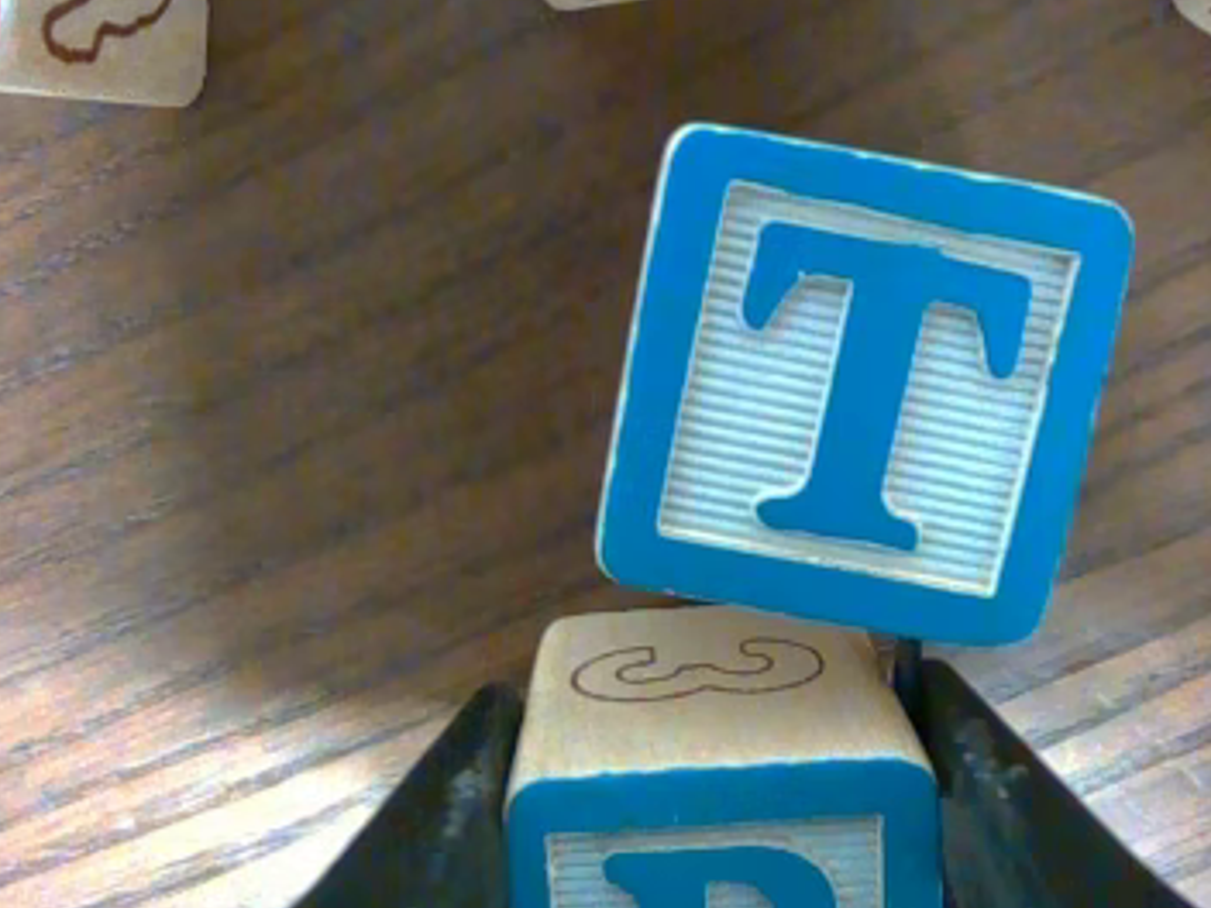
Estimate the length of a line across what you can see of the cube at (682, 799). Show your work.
Actual size ≈ 2.9 cm
Opposite edges: (510, 799), (937, 799)
Size in pixels = 937 − 510 = 427 px
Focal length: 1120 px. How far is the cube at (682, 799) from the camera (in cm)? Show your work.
Distance from the camera = focal length × actual size / size in pixels = 1120 × 2.9 / 427 = 7.6 cm
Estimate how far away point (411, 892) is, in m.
0.064
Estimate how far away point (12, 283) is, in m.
0.097
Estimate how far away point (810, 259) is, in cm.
6.8
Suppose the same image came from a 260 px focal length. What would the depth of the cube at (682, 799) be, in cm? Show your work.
Distance from the camera = focal length × actual size / size in pixels = 260 × 2.9 / 427 = 1.8 cm
